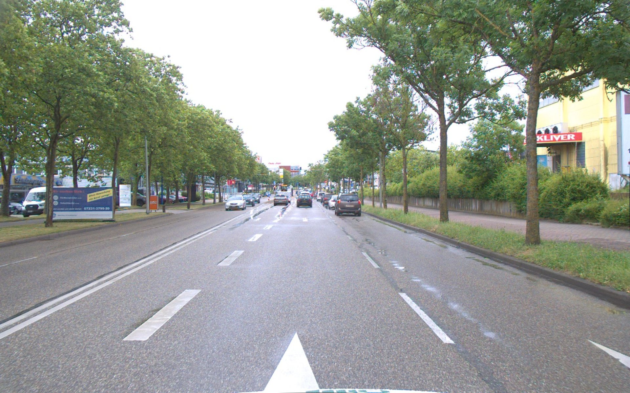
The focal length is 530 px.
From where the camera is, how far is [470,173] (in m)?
34.2

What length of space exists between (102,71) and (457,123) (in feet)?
60.4

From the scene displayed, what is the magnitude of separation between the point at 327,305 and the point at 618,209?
16.4 meters

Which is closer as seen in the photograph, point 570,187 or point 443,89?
point 443,89

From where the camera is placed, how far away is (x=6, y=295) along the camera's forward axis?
27.3 ft

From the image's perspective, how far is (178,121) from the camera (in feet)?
132

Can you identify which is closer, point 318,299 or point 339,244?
point 318,299

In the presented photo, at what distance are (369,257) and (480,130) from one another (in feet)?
72.8

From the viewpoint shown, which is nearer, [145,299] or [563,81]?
[145,299]

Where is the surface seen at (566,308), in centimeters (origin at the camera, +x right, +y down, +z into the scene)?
(344, 153, 740)

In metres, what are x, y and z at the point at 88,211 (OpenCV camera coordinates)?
(-13.56, 1.00, 31.03)

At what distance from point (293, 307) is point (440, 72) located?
16306 mm

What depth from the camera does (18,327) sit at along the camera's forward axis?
6111 mm

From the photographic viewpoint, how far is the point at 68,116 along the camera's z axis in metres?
27.7

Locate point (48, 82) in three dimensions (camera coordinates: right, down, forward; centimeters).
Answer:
(-1185, -464, 2312)

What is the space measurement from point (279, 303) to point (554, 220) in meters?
19.6

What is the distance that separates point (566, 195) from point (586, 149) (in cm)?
2049

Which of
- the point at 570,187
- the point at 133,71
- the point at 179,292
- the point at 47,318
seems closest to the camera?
the point at 47,318

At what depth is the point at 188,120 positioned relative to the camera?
4358cm

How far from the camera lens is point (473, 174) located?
106 feet

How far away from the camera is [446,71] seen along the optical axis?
19236mm

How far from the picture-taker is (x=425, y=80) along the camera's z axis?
2185 cm

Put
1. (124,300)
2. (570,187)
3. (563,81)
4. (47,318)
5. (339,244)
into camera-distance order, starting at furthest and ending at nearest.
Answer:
(570,187) > (339,244) > (563,81) > (124,300) > (47,318)
